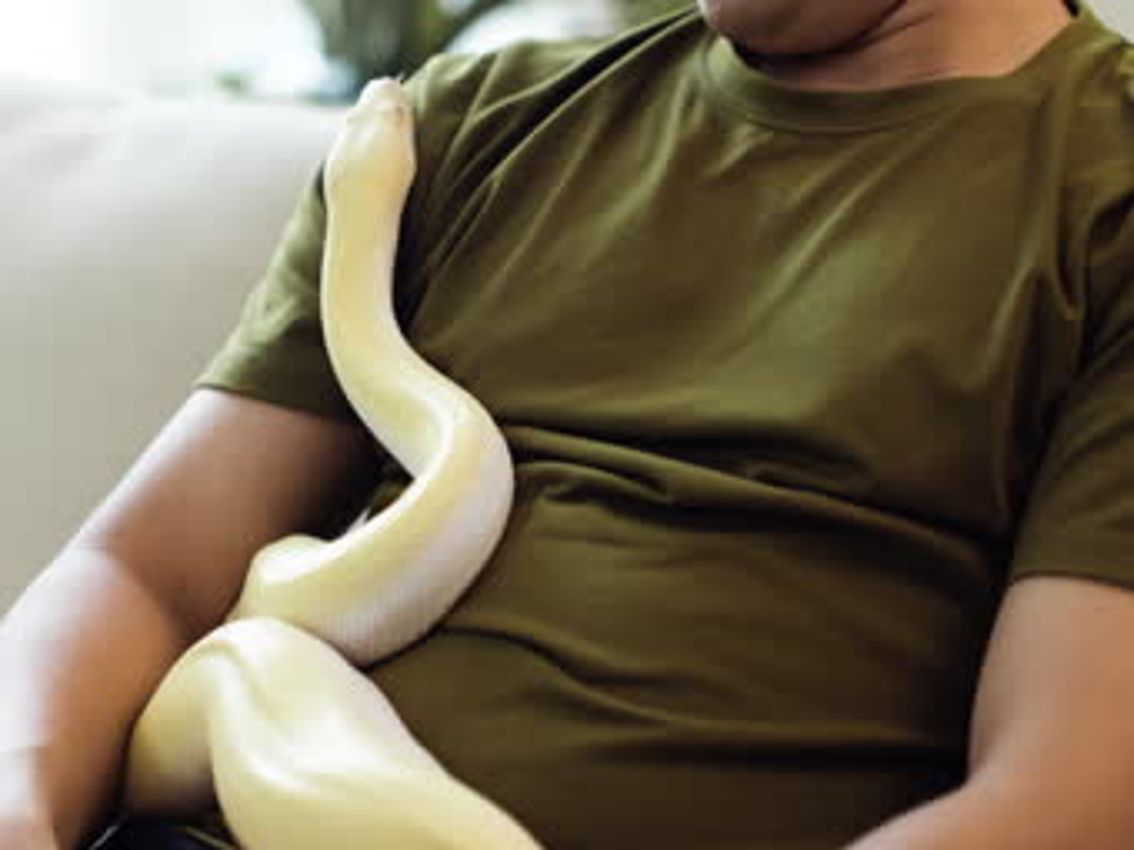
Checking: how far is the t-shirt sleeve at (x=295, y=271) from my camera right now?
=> 161.1 cm
